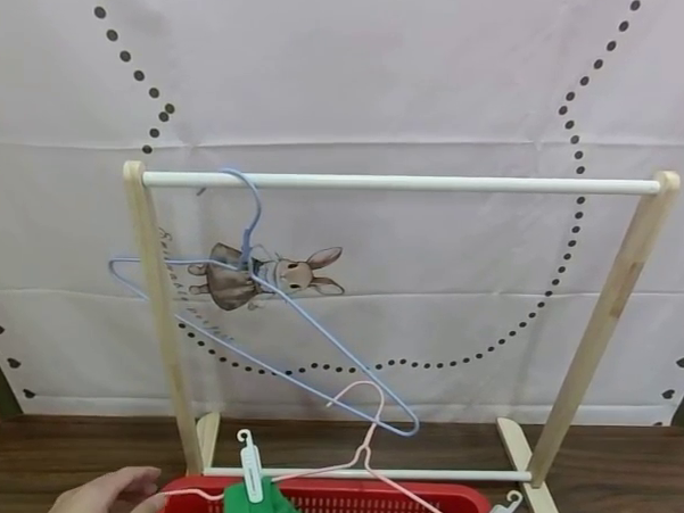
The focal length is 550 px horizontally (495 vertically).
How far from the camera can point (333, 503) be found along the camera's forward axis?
55.5 centimetres

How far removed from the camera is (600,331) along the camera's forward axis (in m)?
0.536

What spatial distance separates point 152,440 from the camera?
0.772m

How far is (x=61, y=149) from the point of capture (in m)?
0.546

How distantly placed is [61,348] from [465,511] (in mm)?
531

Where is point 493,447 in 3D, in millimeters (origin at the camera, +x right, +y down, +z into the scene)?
(209, 293, 736)

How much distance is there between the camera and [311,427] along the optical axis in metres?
0.759

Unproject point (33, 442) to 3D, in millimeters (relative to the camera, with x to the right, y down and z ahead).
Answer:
(-422, 283, 734)

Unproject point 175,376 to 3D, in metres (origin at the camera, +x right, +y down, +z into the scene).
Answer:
(-0.167, 0.134, 0.544)

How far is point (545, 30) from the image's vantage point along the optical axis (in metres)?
0.527

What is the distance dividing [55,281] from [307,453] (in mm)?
427

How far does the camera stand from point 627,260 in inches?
19.37

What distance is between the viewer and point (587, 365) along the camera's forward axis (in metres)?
0.556

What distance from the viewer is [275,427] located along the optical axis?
0.757 meters

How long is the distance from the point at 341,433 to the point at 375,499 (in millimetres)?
210
